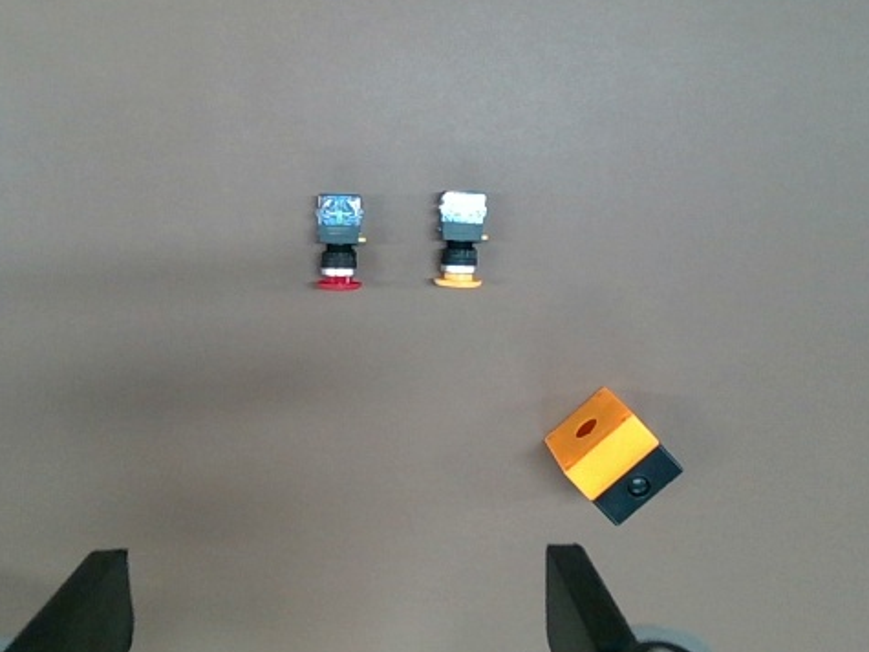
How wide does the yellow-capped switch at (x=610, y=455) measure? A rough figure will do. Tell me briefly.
The yellow-capped switch at (x=610, y=455): about 90 millimeters.
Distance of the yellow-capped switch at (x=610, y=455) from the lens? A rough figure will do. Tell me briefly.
The depth is 550 millimeters.
